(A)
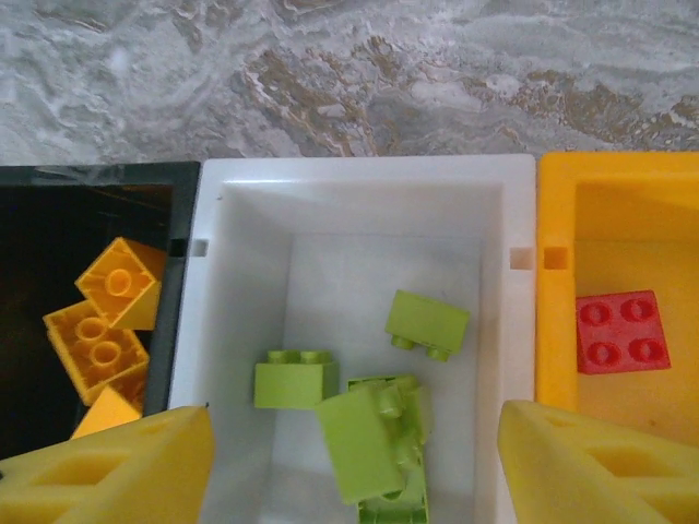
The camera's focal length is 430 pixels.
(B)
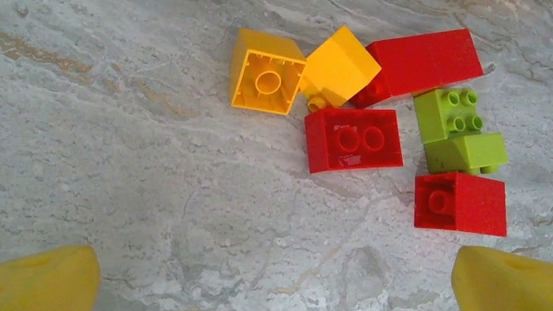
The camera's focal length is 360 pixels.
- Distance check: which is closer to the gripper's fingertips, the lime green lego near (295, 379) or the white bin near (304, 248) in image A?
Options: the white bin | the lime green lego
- the lime green lego
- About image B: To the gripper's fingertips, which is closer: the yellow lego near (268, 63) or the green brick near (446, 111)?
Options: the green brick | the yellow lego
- the yellow lego
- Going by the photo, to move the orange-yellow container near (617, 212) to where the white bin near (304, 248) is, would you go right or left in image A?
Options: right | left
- left
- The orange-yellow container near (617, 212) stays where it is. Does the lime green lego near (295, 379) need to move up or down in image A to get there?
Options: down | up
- up
